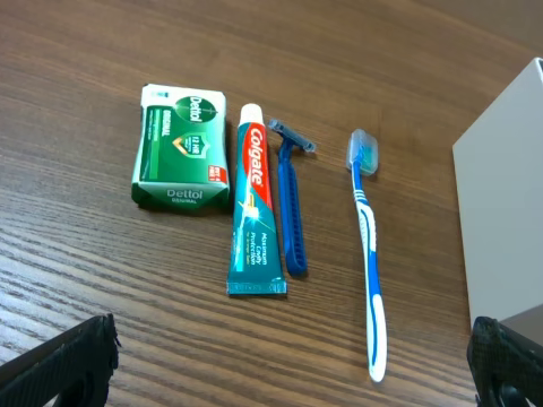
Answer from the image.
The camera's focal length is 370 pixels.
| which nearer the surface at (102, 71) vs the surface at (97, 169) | the surface at (97, 169) |
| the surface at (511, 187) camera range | 0.234 m |
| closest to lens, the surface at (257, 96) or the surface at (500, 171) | the surface at (500, 171) |
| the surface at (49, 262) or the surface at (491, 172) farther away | the surface at (491, 172) |
